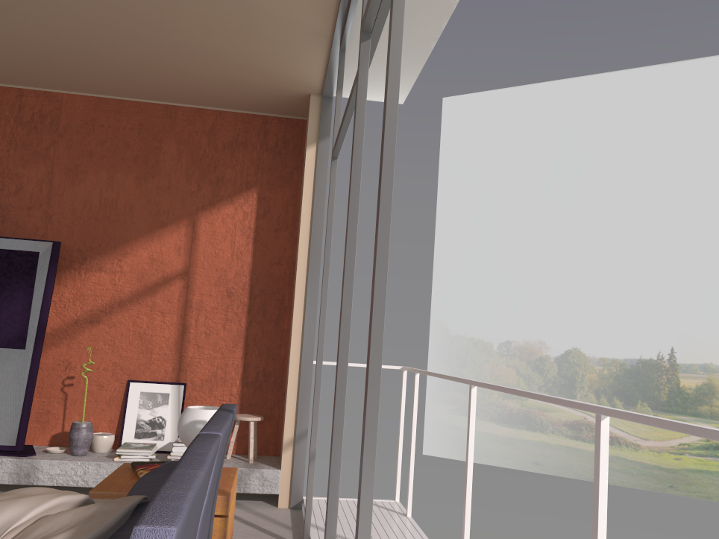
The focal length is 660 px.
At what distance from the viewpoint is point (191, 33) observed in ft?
14.1

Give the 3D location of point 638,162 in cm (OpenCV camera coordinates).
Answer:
(850, -328, 2011)

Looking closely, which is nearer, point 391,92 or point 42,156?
point 391,92

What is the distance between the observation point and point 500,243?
2212cm

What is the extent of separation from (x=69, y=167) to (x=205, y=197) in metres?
1.12

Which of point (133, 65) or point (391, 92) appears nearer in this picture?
point (391, 92)

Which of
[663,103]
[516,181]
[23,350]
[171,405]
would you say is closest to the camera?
[23,350]

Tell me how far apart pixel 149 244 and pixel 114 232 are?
0.30 m

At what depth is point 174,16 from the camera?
162 inches

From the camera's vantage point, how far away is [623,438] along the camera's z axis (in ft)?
63.2

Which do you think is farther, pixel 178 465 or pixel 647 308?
pixel 647 308

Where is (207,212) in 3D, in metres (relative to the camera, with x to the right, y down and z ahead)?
(-1.28, -0.48, 5.58)

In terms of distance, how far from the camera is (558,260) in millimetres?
21017

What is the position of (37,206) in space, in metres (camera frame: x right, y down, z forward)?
(-2.62, -0.51, 5.41)

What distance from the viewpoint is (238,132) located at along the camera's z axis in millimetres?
5686

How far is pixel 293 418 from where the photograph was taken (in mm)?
4926

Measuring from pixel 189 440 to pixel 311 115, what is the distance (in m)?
3.10

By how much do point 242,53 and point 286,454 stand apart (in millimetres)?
2886

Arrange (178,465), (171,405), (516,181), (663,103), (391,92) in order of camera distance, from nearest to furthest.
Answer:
(178,465) → (391,92) → (171,405) → (663,103) → (516,181)

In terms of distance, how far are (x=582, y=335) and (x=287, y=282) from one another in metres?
16.6

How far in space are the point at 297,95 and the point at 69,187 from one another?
6.65 ft

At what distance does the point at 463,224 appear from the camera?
75.3 feet

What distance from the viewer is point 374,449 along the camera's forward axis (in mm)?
1809
